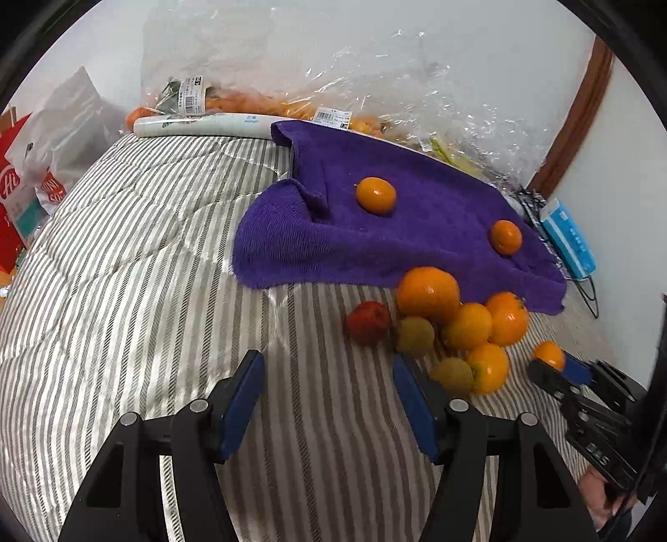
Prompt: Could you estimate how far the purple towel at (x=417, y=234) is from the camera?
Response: The distance between the camera and the purple towel at (x=417, y=234) comes out to 0.224 m.

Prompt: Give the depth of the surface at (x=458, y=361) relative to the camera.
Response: The distance between the lens and the surface at (x=458, y=361) is 0.130 m.

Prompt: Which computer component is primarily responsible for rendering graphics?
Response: The graphics processing unit (GPU)

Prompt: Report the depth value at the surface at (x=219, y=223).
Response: The surface at (x=219, y=223) has a depth from the camera of 0.176 m.

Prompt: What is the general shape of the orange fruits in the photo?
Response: The orange fruits are generally round.

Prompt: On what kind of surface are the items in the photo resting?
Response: They are resting on a quilted, striped fabric surface that resembles a bed or mattress.

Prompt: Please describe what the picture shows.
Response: The picture shows black gripper fingers with blue pads near a group of mostly orange fruits on a striped fabric surface, with a purple towel and clear plastic bags behind them.

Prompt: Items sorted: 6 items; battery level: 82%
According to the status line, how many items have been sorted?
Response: 6 items

